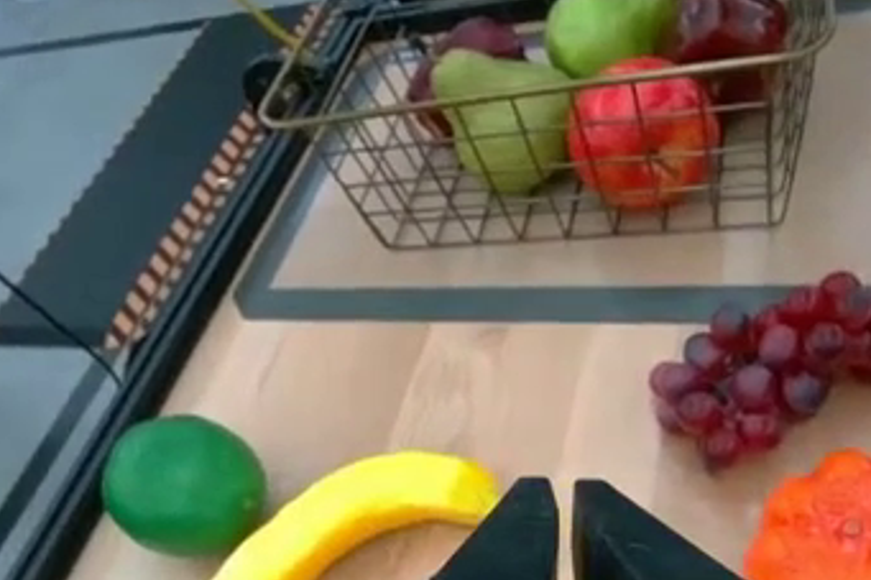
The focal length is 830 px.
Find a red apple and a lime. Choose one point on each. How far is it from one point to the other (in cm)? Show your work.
Red apple: pixel (642, 131), depth ≈ 39.1 cm
Lime: pixel (185, 484), depth ≈ 37.8 cm
Gap in the image plane ≈ 26.8 cm
Depth gap = 39.1 - 37.8 = 1.3 cm
Total distance = √(gap in the image plane² + depth gap²) = √(26.8² + 1.3²) = 26.8 cm
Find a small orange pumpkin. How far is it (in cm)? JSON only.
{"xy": [867, 548], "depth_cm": 27.3}
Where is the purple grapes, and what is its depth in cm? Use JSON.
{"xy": [798, 364], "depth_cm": 34.8}
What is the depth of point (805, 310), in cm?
35.1
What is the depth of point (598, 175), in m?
0.441
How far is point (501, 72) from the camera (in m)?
0.474
